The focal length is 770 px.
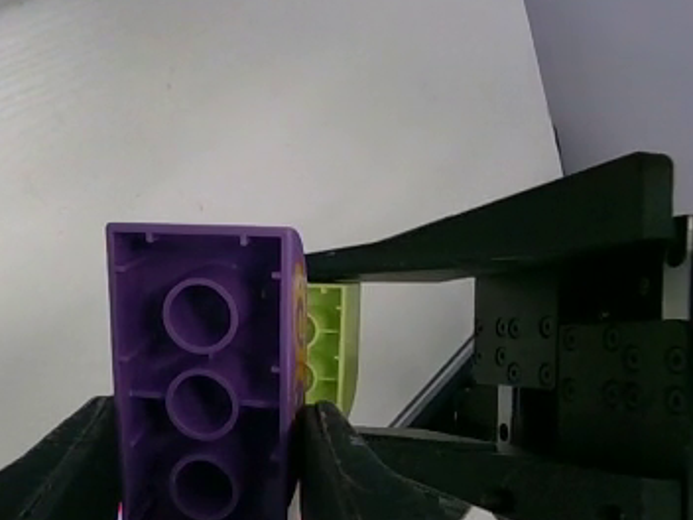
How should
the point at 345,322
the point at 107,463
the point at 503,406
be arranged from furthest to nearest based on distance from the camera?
the point at 503,406, the point at 345,322, the point at 107,463

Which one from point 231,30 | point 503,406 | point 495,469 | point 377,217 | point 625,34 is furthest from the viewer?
point 625,34

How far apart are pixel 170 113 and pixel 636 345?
291 millimetres

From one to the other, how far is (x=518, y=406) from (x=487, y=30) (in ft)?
1.521

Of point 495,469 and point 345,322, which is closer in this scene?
point 495,469

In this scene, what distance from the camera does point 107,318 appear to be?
1.286 ft

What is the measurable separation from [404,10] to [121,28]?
246mm

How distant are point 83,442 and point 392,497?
1.92 inches

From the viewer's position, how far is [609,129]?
77.9cm

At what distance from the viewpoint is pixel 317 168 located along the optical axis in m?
0.513

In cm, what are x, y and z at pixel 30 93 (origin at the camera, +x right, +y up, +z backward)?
(-15.2, 8.1, -36.1)

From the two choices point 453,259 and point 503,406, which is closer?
point 453,259

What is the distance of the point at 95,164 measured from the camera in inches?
15.25

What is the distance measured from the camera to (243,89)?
0.464m

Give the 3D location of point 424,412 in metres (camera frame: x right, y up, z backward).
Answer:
(0.059, -0.118, -0.599)

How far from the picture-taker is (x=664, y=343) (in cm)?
20.4

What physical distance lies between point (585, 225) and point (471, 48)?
0.468 m

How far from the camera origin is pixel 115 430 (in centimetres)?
12.8

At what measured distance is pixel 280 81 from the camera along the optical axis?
1.597ft

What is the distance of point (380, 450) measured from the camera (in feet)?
0.771

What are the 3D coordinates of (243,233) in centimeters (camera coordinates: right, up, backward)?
(-1.7, 0.4, -12.5)
